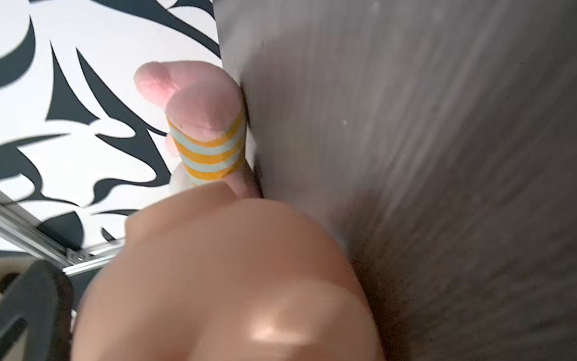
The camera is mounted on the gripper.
measured depth of the point at (x=232, y=119): 11.8 inches
measured depth of the point at (x=15, y=92): 16.6 inches
measured depth of the point at (x=183, y=140): 12.1 inches
measured depth of the point at (x=370, y=236): 4.3 inches
